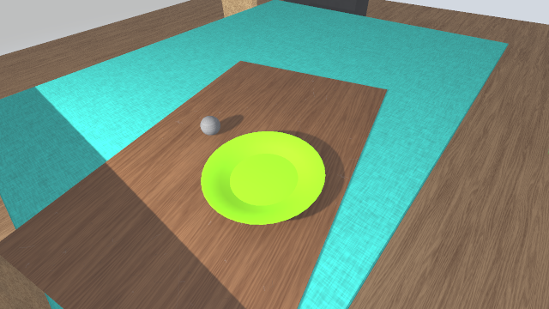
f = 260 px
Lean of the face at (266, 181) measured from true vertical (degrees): 90°
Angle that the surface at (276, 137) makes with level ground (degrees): 24°
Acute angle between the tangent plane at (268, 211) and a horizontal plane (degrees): 23°
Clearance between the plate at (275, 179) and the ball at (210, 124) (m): 0.049 m
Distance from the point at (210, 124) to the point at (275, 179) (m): 0.179 m
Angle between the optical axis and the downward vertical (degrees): 46°
